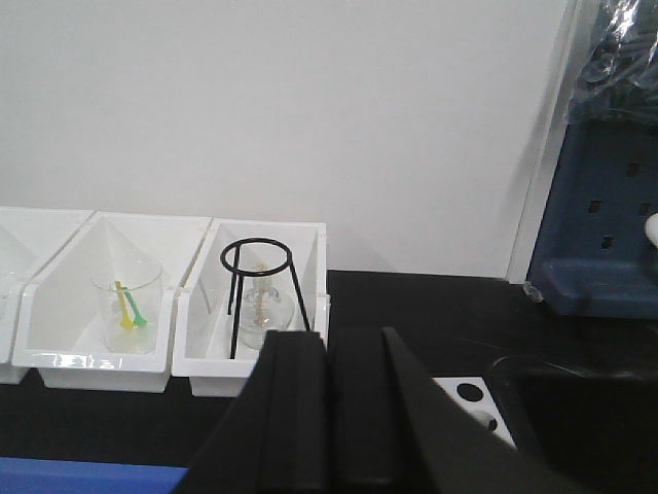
Camera distance of the point at [186, 394] in m?
Answer: About 0.559 m.
Is the point at [476, 403] nearer the camera than the point at [425, 232] is? (Y/N)
Answer: Y.
Between the point at [640, 233] and the point at [572, 383], how far is it in m?
Answer: About 0.268 m.
what is distance of the point at [640, 233] to the camera
In m, please.
Answer: About 0.738 m.
